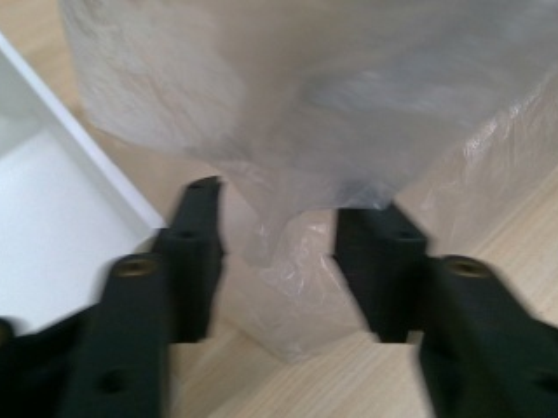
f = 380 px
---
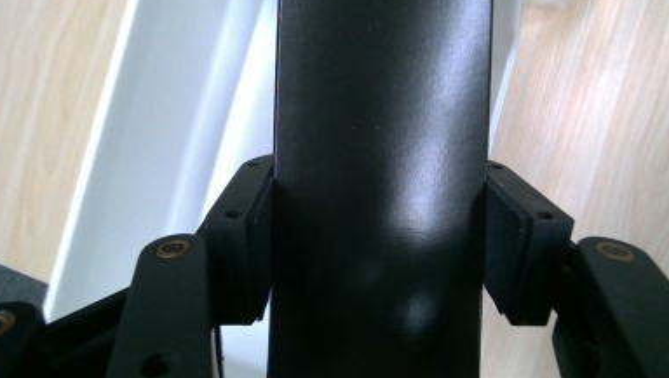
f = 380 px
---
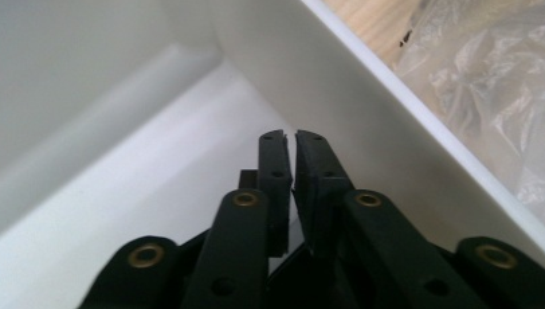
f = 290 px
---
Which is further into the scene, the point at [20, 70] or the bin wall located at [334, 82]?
It would be the point at [20, 70].
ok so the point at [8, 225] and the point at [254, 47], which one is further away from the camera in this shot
The point at [8, 225] sits farther back.
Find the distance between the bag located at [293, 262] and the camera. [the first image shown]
About 0.191 m from the camera.
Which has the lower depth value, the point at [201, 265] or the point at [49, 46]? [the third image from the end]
Looks like the point at [201, 265].
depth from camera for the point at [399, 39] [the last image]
0.165 m from the camera.
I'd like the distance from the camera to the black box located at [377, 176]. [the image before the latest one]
Somewhere near 0.093 m.
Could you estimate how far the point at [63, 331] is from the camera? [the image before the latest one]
The depth is 0.066 m.
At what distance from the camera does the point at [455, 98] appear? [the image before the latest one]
About 0.091 m from the camera.
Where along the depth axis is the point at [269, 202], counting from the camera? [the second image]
0.092 m, roughly.
